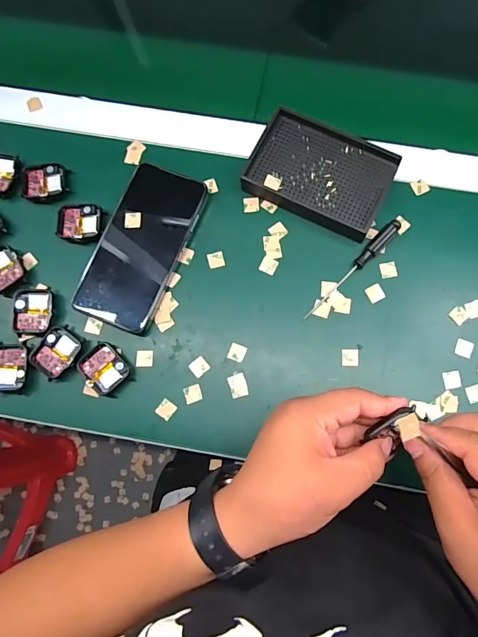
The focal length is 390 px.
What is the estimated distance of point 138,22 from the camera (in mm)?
876

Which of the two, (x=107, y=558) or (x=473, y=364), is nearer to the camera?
(x=107, y=558)

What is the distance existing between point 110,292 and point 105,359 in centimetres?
6.5

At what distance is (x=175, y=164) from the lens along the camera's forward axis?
0.424 meters

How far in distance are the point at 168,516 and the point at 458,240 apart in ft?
1.178

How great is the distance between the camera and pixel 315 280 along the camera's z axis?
1.255 ft

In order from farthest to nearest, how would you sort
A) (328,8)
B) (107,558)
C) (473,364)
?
(328,8) > (473,364) > (107,558)

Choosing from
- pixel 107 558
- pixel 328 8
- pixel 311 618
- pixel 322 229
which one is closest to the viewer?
pixel 311 618

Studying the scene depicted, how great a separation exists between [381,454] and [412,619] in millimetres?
117

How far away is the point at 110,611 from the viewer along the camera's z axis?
26.6 cm

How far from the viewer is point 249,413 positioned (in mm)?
366

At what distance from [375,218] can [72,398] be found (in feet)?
1.123

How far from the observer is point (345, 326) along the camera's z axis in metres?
0.370

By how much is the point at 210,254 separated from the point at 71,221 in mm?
144

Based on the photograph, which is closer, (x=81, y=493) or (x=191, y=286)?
(x=191, y=286)

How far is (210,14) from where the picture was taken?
0.873 m

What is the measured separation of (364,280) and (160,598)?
303mm

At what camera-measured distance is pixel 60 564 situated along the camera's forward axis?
11.80 inches

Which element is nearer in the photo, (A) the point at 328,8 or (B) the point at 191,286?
(B) the point at 191,286

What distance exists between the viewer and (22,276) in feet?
1.364

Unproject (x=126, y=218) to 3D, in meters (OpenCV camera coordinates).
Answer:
(-0.106, -0.097, 0.408)

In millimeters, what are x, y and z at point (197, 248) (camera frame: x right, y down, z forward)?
(-38, -69, 407)

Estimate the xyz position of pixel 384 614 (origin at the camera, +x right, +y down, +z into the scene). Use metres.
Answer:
(0.102, 0.205, 0.255)
